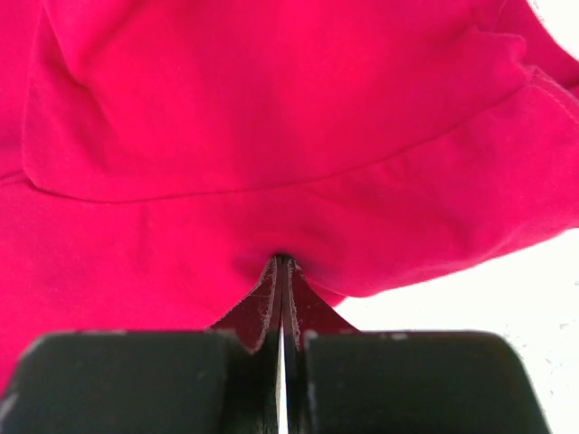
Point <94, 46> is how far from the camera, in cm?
14.1 centimetres
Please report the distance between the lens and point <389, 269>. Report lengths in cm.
14.2 centimetres
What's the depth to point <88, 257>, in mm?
159 millimetres
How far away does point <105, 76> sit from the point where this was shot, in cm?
14.3 centimetres
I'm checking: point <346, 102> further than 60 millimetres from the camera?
Yes
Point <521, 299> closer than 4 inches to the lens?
No
